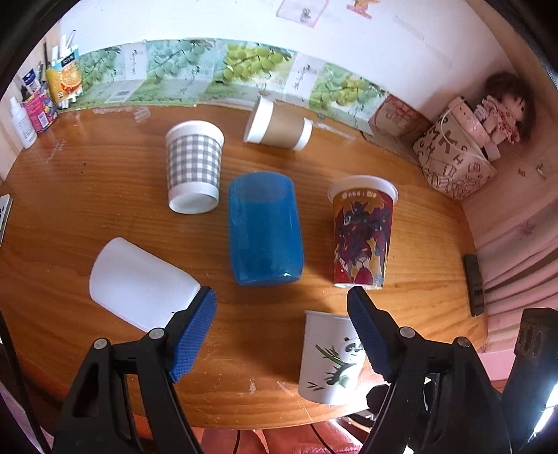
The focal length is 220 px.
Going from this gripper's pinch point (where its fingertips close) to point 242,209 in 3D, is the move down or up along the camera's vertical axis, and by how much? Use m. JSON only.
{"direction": "up", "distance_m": 0.056}

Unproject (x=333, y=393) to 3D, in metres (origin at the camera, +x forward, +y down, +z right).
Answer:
(0.142, 0.137, 0.046)

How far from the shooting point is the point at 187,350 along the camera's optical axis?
7.6cm

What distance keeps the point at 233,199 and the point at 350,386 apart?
0.205 meters

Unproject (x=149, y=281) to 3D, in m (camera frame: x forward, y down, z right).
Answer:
(0.140, 0.037, -0.099)

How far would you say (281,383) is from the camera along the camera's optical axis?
181 millimetres

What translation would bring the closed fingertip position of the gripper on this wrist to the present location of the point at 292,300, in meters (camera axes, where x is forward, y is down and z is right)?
(0.091, 0.036, 0.014)

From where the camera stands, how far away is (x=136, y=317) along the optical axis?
5.11 inches

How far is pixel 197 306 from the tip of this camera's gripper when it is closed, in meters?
0.053

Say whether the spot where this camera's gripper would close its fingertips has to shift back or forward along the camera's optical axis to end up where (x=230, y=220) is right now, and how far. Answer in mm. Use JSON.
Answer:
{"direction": "forward", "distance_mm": 67}

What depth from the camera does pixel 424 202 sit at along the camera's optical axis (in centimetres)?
38.2

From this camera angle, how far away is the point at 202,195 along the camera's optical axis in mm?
193

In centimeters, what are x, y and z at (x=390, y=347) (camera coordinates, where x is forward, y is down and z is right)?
(6.7, 4.4, 4.3)

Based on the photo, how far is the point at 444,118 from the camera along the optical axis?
0.345 meters

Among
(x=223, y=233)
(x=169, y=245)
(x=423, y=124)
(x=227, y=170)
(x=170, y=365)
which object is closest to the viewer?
(x=170, y=365)

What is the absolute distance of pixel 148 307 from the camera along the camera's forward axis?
0.431 feet

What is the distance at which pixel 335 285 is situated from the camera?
0.787 ft

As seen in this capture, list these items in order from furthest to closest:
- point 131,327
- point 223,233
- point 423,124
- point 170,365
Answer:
point 423,124 > point 223,233 > point 131,327 > point 170,365

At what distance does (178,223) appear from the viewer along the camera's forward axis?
0.219 metres

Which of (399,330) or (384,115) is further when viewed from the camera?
(384,115)

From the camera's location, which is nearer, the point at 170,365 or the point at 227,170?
the point at 170,365

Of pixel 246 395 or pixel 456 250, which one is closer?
pixel 246 395

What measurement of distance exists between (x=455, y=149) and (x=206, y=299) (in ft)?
1.749

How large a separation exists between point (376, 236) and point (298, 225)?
8.2 cm

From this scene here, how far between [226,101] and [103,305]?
361mm

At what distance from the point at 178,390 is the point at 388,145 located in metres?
0.567

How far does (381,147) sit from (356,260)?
33.2 cm
